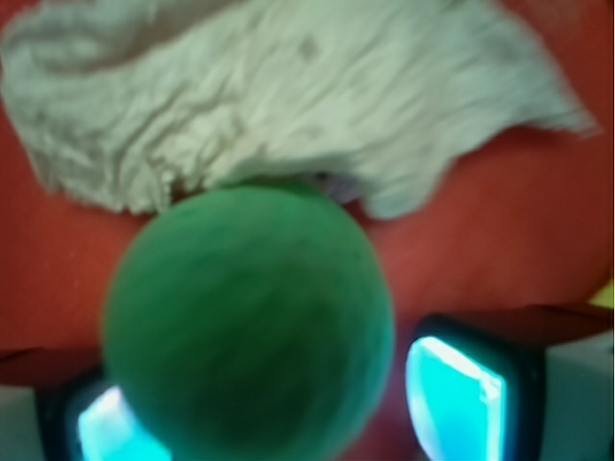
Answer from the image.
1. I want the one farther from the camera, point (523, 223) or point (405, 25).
Point (523, 223) is further away.
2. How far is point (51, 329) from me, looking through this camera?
Somewhere near 0.066m.
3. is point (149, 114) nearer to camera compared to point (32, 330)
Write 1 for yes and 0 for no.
1
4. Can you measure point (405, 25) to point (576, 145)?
0.057m or so.
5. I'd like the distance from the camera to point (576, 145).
Estimated at 0.069m.
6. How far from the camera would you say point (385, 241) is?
Point (385, 241) sits about 0.065m away.
